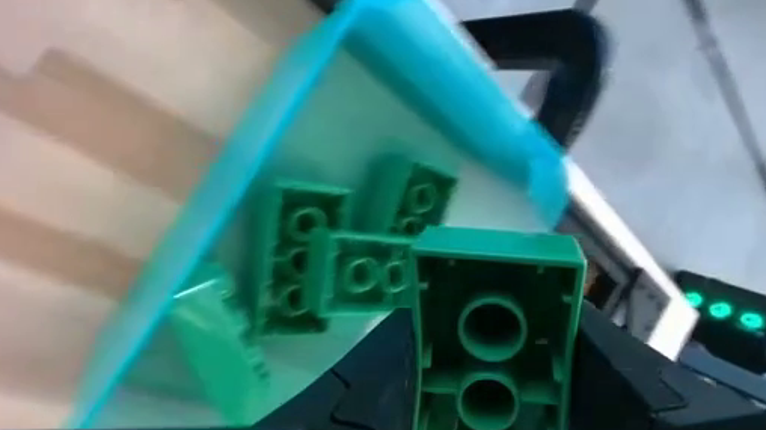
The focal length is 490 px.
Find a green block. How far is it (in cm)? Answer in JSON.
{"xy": [412, 187], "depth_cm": 22.0}
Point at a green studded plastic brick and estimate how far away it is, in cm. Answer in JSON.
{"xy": [358, 284], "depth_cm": 19.5}
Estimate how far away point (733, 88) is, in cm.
203.9
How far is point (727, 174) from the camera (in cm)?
218.6
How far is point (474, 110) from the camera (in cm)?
21.4
